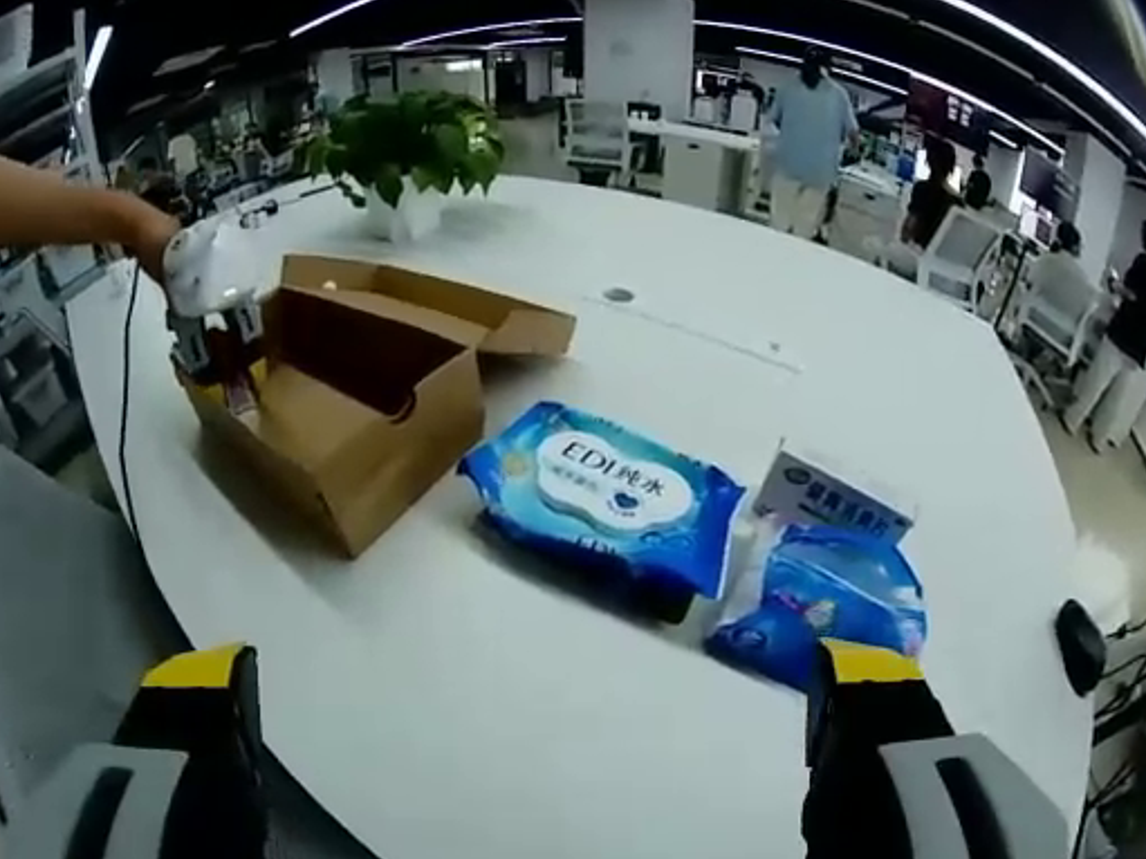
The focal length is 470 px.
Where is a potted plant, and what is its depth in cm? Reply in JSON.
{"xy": [398, 155], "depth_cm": 65.1}
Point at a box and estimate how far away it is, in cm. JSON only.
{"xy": [806, 487], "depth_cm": 29.2}
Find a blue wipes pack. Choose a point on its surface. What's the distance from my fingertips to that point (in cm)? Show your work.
Where the fingertips would meet: at (571, 638), depth: about 12.8 cm
Blue wipes pack: at (570, 485), depth: about 30.4 cm
Forward = object depth - fingertip depth = 30.4 - 12.8 = 17.6 cm
Right of the fingertips: about 1.4 cm
Down from the fingertips: about -3.0 cm
Straight-line distance = sqrt(forward^2 + right^2 + down^2) = sqrt(17.6^2 + 1.4^2 + (-3.0)^2) = 17.9 cm
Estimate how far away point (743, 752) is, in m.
0.208
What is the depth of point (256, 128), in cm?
421.6
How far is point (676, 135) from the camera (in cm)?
253.2
